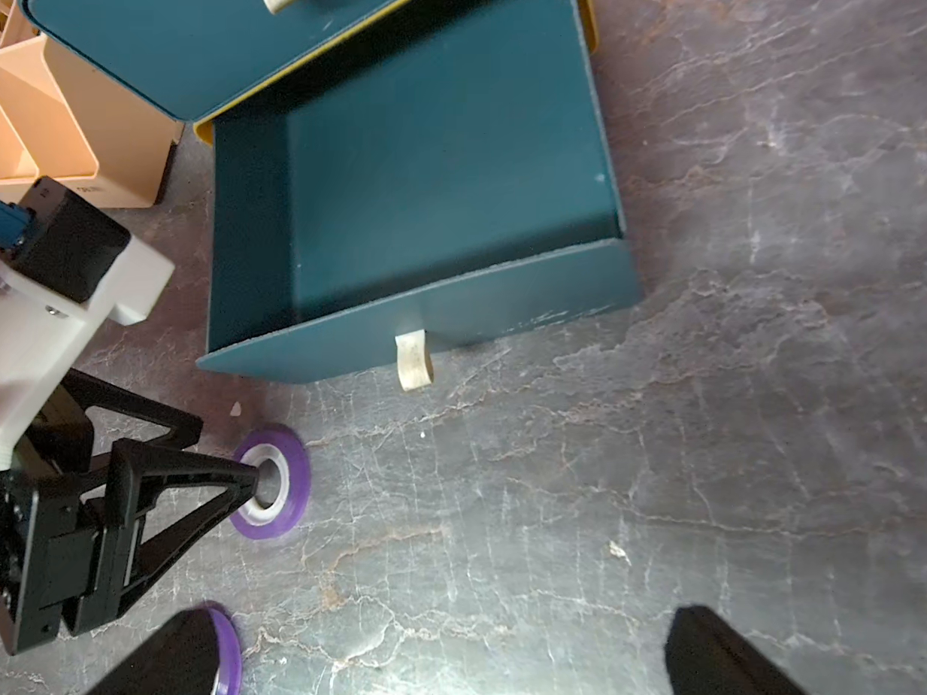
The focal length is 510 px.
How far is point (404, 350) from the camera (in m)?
0.211
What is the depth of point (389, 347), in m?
0.233
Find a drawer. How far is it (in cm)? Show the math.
Position in the image: (420, 193)
Edge pixels: (216, 192), (599, 114)
Apparent size = √((599 − 216)² + (192 − 114)²) = 391 px
Real size ≈ 18.9 cm
Distance = focal length × real size ÷ apparent size = 510 × 18.9 ÷ 391 = 24.7 cm
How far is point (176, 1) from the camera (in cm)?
18.9
